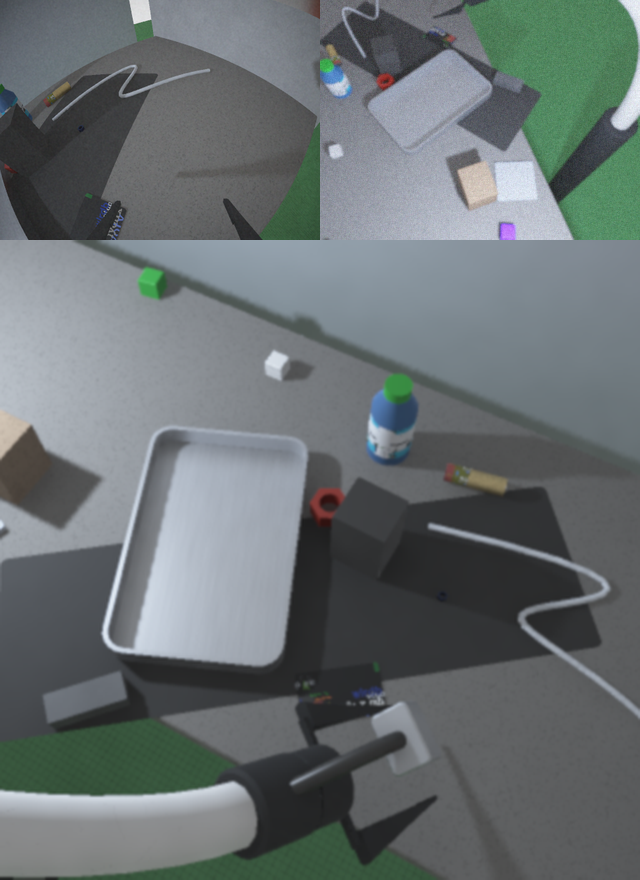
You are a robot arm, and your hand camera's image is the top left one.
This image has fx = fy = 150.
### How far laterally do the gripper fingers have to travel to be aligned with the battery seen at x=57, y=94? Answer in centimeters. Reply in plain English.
The off-center distance of the battery seen at x=57, y=94 from the gripper centerline is 24.4 centimetres to the left.

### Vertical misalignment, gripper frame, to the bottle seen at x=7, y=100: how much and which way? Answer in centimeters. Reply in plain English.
The end-effector-frame vertical offset from the gripper line to the bottle seen at x=7, y=100 comes out to 10.0 centimetres up.

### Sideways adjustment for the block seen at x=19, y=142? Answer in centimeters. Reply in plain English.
With respect to the gripper tips, the lateral displacement of the block seen at x=19, y=142 is 19.4 centimetres to the left.

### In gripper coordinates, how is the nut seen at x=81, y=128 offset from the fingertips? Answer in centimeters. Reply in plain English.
Reaching the nut seen at x=81, y=128 means the fingers travel 13.9 centimetres to the left, 3.7 centimetres up and 10.8 centimetres forward.

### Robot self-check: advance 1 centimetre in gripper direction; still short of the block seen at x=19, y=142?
yes

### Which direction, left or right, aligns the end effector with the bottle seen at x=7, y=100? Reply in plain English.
To reach the bottle seen at x=7, y=100, the hand has to go left.

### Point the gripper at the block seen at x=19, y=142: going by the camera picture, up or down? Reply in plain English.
For the jaws to point directly at the block seen at x=19, y=142, the camera frame direction is up.

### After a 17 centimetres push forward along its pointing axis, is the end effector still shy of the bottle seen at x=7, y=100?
no

